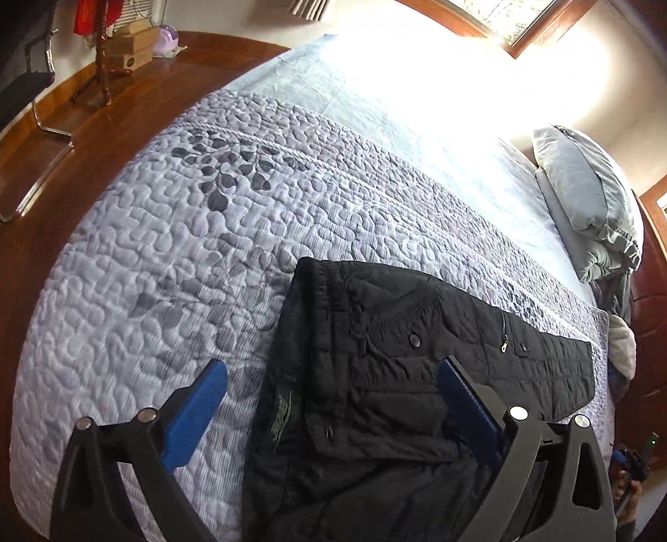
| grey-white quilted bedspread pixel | (132, 266) |
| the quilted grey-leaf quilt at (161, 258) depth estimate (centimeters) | 20.8 |
